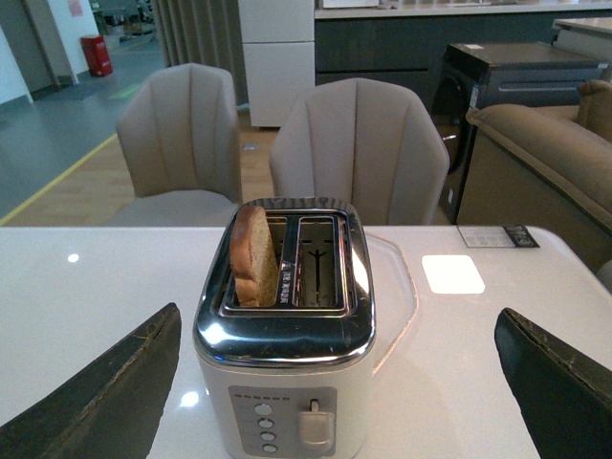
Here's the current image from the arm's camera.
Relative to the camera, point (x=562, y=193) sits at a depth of 46.8 in.
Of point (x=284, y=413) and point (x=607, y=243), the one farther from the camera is point (x=607, y=243).
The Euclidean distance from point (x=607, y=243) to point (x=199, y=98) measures 52.7 in.
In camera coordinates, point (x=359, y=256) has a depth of 14.7 in.
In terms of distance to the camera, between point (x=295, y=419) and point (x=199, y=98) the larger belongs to point (x=199, y=98).
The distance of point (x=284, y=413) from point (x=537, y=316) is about 17.6 in.
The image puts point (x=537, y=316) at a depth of 22.1 in.
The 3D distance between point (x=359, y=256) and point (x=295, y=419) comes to 6.1 in.
